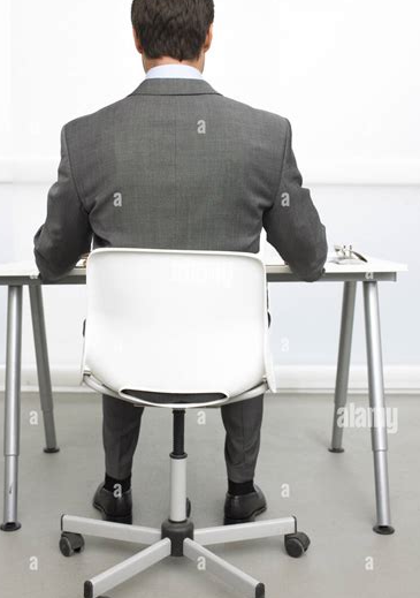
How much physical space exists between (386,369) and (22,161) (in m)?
1.96

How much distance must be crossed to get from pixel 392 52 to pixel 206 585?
8.59ft

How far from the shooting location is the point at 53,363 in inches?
149

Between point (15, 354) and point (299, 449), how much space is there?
120 centimetres

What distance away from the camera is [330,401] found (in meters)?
3.61

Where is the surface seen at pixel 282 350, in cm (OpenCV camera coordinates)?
(35, 25, 382)

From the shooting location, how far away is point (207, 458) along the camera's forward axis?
2.84 metres

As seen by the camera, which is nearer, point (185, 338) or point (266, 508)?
point (185, 338)

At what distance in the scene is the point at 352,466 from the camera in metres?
2.78

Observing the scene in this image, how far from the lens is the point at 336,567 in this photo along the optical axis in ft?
6.66

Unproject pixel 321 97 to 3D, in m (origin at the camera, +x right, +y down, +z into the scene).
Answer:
(0.51, -0.92, 3.63)

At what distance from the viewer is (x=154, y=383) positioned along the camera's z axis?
168cm

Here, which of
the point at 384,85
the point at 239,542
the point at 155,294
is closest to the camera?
the point at 155,294

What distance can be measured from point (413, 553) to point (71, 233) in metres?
1.22

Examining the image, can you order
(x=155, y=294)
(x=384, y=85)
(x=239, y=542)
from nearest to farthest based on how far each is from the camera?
(x=155, y=294)
(x=239, y=542)
(x=384, y=85)

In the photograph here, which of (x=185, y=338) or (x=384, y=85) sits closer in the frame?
(x=185, y=338)

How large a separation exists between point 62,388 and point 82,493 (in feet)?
4.29

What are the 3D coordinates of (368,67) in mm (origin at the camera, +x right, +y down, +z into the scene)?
(720, -1049, 3622)

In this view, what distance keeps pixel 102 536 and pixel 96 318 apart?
60cm

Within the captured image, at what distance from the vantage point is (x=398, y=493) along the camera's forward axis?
2.56m

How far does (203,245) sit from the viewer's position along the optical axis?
5.69 feet

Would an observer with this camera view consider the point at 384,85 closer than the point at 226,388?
No

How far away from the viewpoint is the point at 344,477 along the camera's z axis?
8.76 ft
